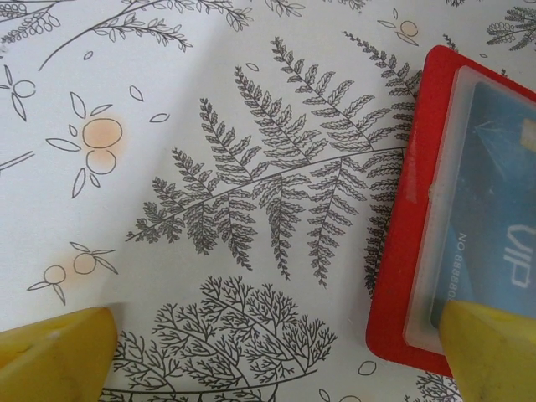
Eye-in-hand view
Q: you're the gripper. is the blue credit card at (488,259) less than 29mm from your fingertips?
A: no
